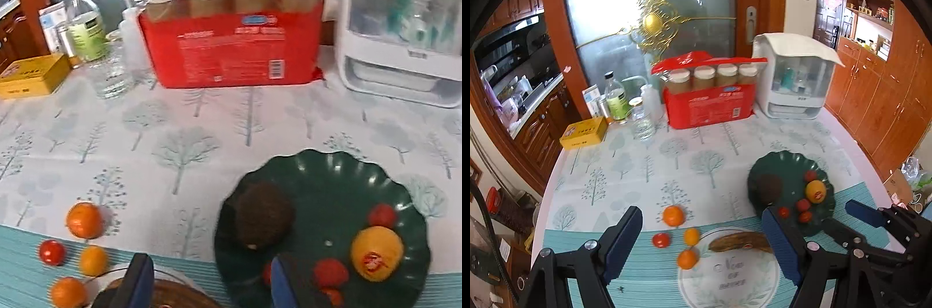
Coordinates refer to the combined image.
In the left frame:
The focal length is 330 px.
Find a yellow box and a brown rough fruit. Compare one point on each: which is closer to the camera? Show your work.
Yellow box: pixel (30, 76), depth: about 61.9 cm
Brown rough fruit: pixel (262, 217), depth: about 32.5 cm
Comparison: 32.5 < 61.9
Answer: brown rough fruit
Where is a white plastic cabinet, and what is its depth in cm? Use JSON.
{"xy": [415, 21], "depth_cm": 39.3}
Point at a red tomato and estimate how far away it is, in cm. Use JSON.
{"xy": [52, 252], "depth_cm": 35.5}
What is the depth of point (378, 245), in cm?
28.3
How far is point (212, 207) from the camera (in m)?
0.404
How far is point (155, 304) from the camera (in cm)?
30.4
